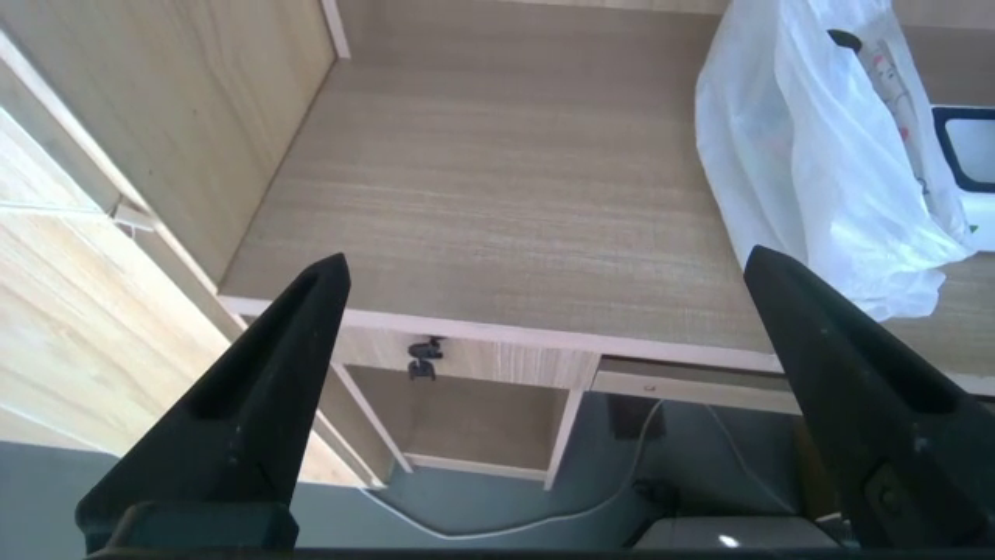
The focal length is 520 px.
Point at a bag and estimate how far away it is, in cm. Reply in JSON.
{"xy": [823, 140], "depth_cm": 32.5}
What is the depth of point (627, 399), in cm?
109.0
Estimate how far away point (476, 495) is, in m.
0.988
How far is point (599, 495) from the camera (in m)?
0.986
